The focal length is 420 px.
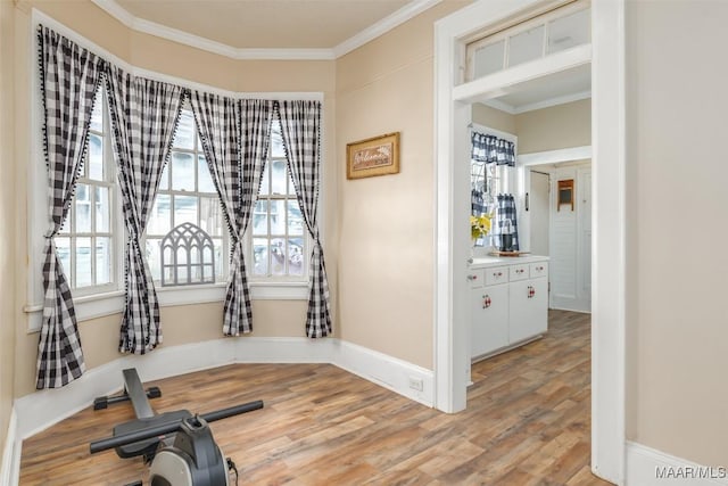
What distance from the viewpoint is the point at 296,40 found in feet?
12.3

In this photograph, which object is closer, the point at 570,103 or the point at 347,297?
the point at 347,297

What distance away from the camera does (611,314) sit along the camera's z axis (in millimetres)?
2121

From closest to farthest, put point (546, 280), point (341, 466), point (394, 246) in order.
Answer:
point (341, 466) → point (394, 246) → point (546, 280)

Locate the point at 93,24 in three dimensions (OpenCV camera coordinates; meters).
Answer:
(-1.95, -1.58, 3.03)

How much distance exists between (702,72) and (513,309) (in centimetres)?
289

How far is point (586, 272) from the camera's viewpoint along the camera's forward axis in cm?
637

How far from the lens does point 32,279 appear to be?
2.62 m

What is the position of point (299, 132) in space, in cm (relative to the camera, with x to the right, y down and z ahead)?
(-60, -104, 394)

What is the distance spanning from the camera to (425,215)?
3117 millimetres

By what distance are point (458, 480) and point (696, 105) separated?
211 centimetres

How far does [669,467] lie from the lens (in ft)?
6.47

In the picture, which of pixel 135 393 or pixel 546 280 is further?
pixel 546 280

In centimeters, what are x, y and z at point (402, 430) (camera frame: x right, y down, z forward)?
(24, 119, 267)

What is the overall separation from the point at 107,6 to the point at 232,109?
1164 millimetres

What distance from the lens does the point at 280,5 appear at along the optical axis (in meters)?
3.17

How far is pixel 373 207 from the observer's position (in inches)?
141

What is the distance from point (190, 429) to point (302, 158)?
9.22 ft

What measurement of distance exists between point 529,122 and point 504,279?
2761mm

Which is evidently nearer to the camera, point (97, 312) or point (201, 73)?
point (97, 312)

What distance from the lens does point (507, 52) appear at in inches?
106

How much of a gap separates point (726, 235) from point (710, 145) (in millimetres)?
403

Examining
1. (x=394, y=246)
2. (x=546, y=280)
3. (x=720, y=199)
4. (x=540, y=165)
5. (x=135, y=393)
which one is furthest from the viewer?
(x=540, y=165)
